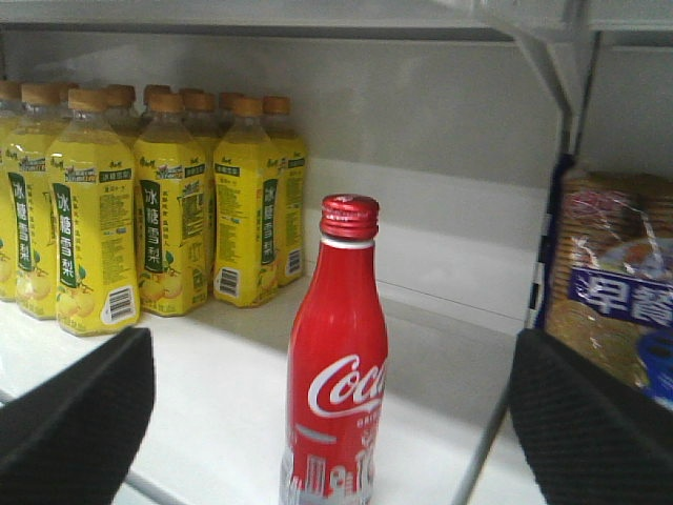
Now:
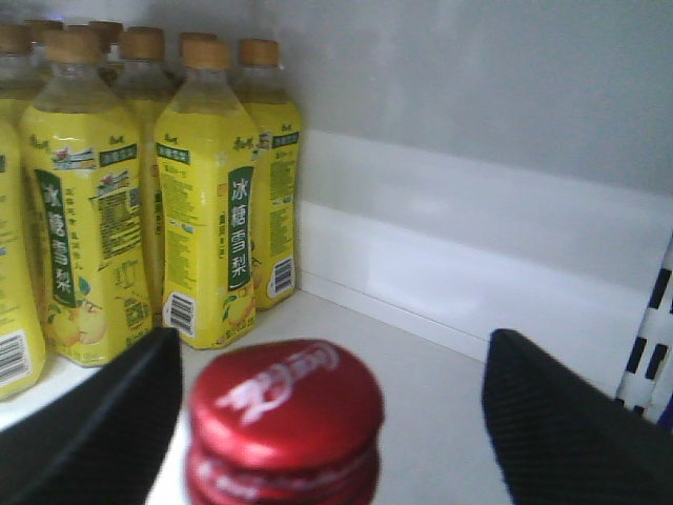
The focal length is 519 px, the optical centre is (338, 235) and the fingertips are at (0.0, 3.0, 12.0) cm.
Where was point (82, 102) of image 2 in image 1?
[173, 137]
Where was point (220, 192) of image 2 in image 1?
[258, 194]
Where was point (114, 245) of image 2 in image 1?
[189, 230]
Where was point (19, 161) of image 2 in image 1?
[134, 174]
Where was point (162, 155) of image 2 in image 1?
[219, 171]
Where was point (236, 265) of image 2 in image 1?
[266, 247]
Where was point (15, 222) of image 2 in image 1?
[131, 212]
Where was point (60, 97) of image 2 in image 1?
[159, 133]
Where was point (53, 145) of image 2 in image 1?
[157, 163]
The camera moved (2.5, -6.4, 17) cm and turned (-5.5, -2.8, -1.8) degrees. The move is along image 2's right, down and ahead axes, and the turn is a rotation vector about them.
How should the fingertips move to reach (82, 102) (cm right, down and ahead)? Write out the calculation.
Match in image 1: (173, 137)
Lens distortion: small
Without the rotation = (173, 137) rotated by (5.5, 2.8, 1.8) degrees = (201, 81)
Parallax in x = 201 - 82 = 119 px
Pixels from centre = 201 - 338 = -137 px
Depth = (focal length * move right - pixels from centre * move ahead) / parallax = (519 * 2.5 - (-137) * 17) / 119 = (1297.5 - (-2329)) / 119 = 3626.5 / 119 = 30.5 cm
Right of the camera = (x - centre x) * depth / focal length = (82 - 338) * 30.5 / 519 = -15.0 cm
Down from the camera = (y - centre y) * depth / focal length = (102 - 235) * 30.5 / 519 = -7.8 cm
From the fingertips = (right, down, depth) - fingertips = (-15.0, -7.8, 30.5) - (0.0, 3.0, 12.0) = (-15.0, -10.8, 18.5) cm
Between the fingers? no
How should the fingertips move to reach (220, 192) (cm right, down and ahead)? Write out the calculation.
Match in image 1: (258, 194)
Lens distortion: small
Without the rotation = (258, 194) rotated by (5.5, 2.8, 1.8) degrees = (285, 142)
Parallax in x = 285 - 220 = 65 px
Pixels from centre = 285 - 338 = -53 px
Depth = (focal length * move right - pixels from centre * move ahead) / parallax = (519 * 2.5 - (-53) * 17) / 65 = (1297.5 - (-901)) / 65 = 2198.5 / 65 = 33.8 cm
Right of the camera = (x - centre x) * depth / focal length = (220 - 338) * 33.8 / 519 = -7.7 cm
Down from the camera = (y - centre y) * depth / focal length = (192 - 235) * 33.8 / 519 = -2.8 cm
From the fingertips = (right, down, depth) - fingertips = (-7.7, -2.8, 33.8) - (0.0, 3.0, 12.0) = (-7.7, -5.8, 21.8) cm
Between the fingers? no
